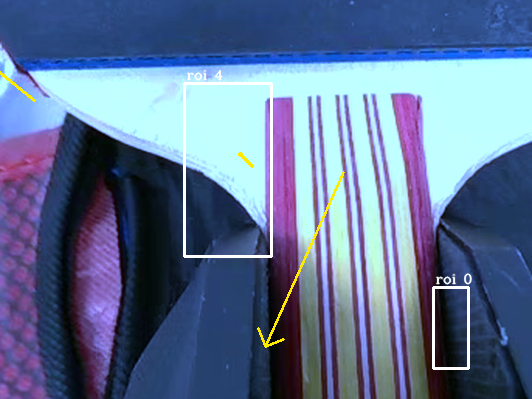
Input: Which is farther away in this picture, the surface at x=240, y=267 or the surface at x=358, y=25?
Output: The surface at x=358, y=25 is the more distant one.
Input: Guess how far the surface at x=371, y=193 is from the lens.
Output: Maybe 0.089 metres.
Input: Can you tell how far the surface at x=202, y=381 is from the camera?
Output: 0.064 metres or so.
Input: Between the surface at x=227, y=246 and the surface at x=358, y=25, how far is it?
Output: Straight line: 0.047 metres.
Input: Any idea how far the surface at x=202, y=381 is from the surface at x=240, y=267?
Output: Around 0.016 metres.
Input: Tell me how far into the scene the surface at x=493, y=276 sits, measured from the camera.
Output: Estimated at 0.071 metres.
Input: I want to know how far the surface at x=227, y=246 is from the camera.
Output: That's 0.084 metres.
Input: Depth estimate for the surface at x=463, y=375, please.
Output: Looks like 0.074 metres.
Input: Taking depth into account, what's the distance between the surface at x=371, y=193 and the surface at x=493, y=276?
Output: About 0.024 metres.
